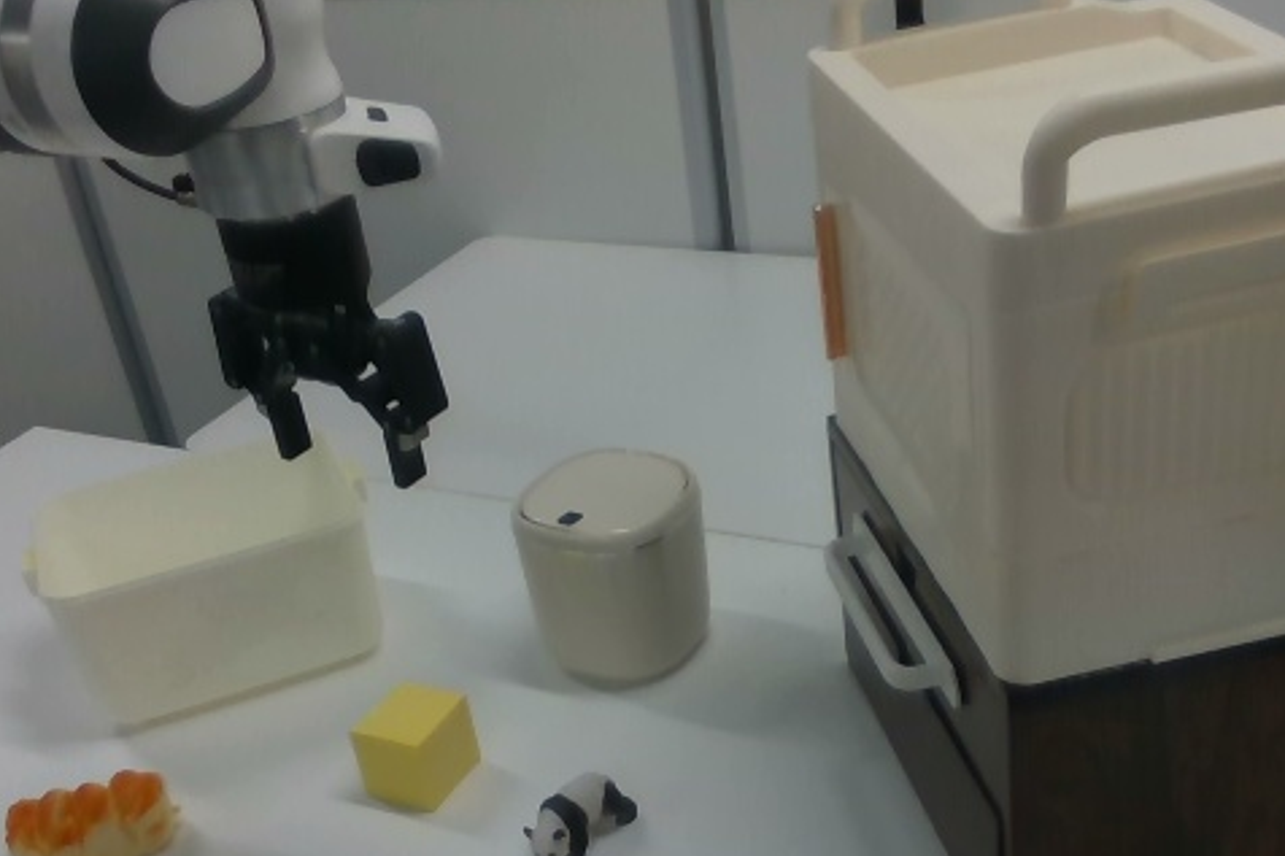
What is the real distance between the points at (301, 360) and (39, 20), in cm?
25.1
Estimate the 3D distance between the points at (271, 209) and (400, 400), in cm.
12.2
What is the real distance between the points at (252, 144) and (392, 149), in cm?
7.1
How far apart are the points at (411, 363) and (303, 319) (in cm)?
7.0
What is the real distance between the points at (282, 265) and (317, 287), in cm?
2.2
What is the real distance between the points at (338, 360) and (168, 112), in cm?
19.4
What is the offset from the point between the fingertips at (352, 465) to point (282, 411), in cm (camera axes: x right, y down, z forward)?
-4.2, -3.2, 0.2
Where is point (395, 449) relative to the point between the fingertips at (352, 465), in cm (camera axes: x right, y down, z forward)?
3.3, -0.5, -4.5
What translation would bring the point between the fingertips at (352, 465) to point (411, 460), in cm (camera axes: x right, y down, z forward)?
4.2, 0.1, -4.2
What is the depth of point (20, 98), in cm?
73.9
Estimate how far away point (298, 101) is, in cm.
82.3
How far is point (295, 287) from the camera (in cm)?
87.3
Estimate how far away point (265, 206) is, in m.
0.84
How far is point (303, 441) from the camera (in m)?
1.00
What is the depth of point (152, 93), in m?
0.73
